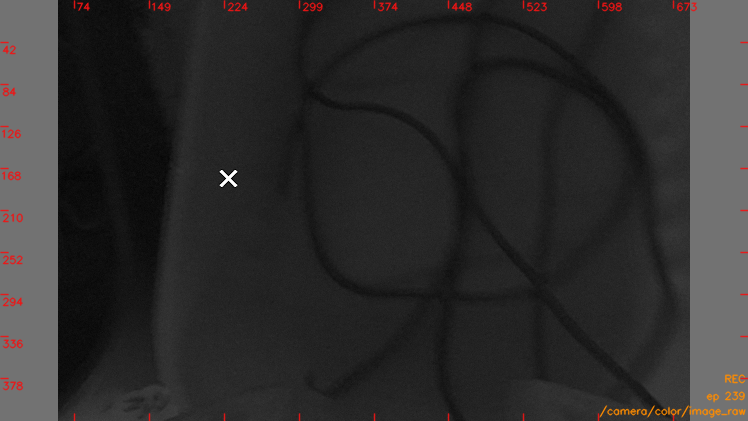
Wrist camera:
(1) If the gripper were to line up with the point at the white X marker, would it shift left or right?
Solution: left
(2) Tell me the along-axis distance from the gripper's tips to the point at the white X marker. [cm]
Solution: 14.1
